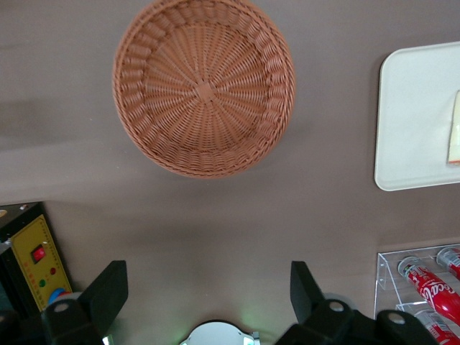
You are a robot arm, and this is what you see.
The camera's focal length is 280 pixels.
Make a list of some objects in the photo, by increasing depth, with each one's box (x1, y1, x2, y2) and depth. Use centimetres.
- round wicker basket: [113, 0, 295, 178], 49.0 cm
- white rectangular tray: [374, 42, 460, 191], 50.3 cm
- black and yellow machine: [0, 203, 72, 318], 51.0 cm
- red soda bottle: [397, 257, 460, 326], 51.7 cm
- red soda bottle: [415, 310, 460, 345], 63.1 cm
- clear plastic bin: [374, 244, 460, 336], 65.9 cm

